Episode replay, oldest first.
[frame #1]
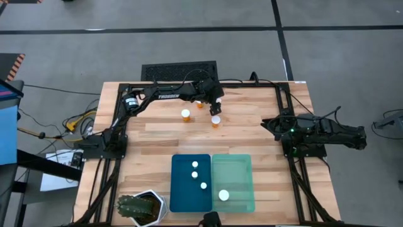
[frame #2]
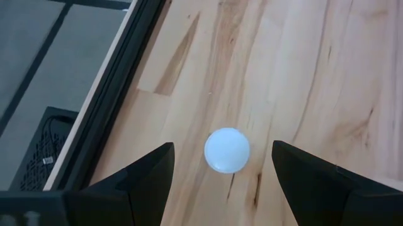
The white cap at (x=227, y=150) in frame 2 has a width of 2.6 centimeters.
